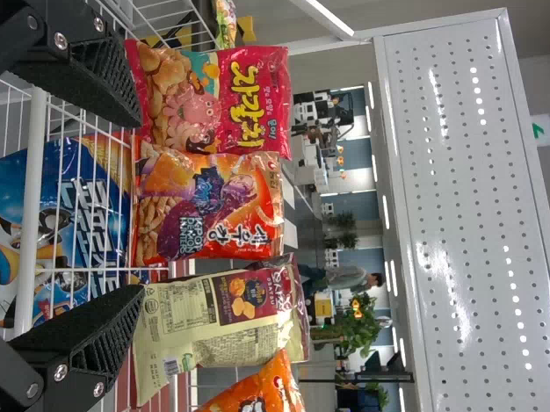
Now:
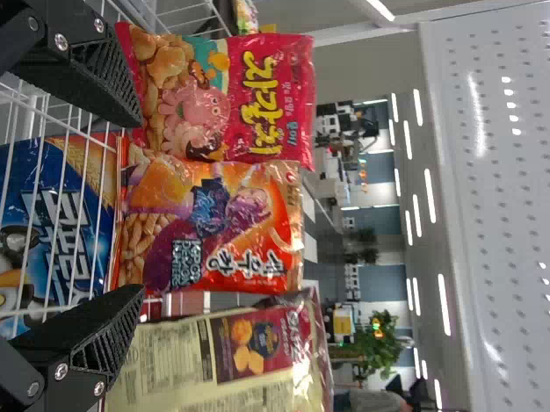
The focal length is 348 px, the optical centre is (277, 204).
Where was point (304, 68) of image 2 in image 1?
[281, 74]
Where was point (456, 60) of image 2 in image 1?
[402, 68]
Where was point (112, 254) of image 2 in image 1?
[131, 230]
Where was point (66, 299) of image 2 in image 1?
[93, 268]
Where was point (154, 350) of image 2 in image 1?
[170, 301]
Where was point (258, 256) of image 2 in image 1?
[248, 229]
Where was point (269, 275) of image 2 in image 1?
[256, 244]
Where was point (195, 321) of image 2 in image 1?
[200, 279]
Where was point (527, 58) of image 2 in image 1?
[456, 68]
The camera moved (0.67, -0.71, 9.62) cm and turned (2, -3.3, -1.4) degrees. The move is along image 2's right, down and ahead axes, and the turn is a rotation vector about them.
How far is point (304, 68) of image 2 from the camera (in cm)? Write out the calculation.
Match in image 1: (281, 74)
Lens distortion: small
Without the rotation = (281, 74) rotated by (-2, 3.3, 1.4) degrees = (304, 88)
Disparity in y = 88 − 68 = 20 px
Pixels from centre = 88 − 204 = -116 px
Depth = (focal length × move down − pixels from centre × move ahead) ÷ disparity = (348 × (-0.71) − (-116) × 9.62) ÷ 20 = (-247.08 − (-1115.92)) ÷ 20 = 868.84 ÷ 20 = 43.4 cm
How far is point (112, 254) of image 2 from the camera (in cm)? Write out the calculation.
Match in image 1: (131, 230)
Lens distortion: small
Without the rotation = (131, 230) rotated by (-2, 3.3, 1.4) degrees = (153, 238)
Disparity in x = 153 − 112 = 41 px
Pixels from centre = 153 − 277 = -124 px
Depth = (focal length × move right − pixels from centre × move ahead) ÷ disparity = (348 × 0.67 − (-124) × 9.62) ÷ 41 = (233.16 − (-1192.88)) ÷ 41 = 1426.04 ÷ 41 = 34.8 cm
